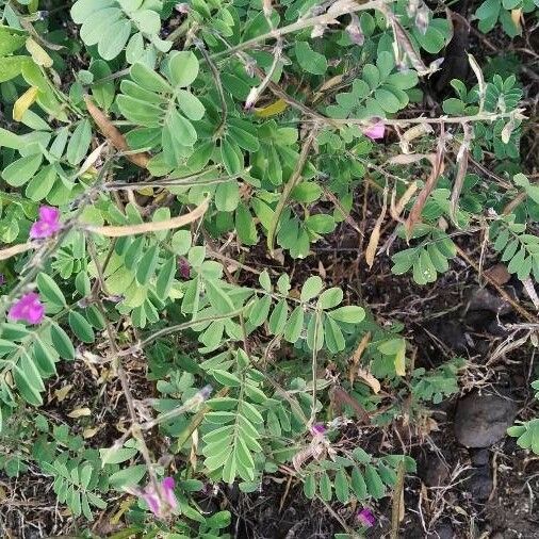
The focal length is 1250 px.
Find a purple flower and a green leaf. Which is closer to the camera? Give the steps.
Purple flower: at (161, 497), depth: about 36.7 cm
Green leaf: at (79, 143), depth: about 42.9 cm
Depths: 36.7 < 42.9
Closer: purple flower
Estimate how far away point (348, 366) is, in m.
0.528
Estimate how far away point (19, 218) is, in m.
0.459
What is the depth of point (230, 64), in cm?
42.7
